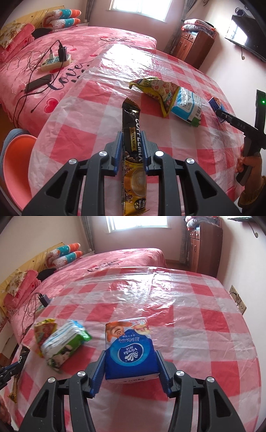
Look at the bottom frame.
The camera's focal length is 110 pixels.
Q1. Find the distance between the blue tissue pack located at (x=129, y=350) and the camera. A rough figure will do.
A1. 104 mm or so.

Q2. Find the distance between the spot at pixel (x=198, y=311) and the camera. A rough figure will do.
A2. 178 mm or so.

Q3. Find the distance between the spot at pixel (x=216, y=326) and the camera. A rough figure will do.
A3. 148 mm or so.

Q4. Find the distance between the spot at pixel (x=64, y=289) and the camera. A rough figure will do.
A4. 363 mm or so.

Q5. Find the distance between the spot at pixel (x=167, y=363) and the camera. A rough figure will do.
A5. 88 mm or so.

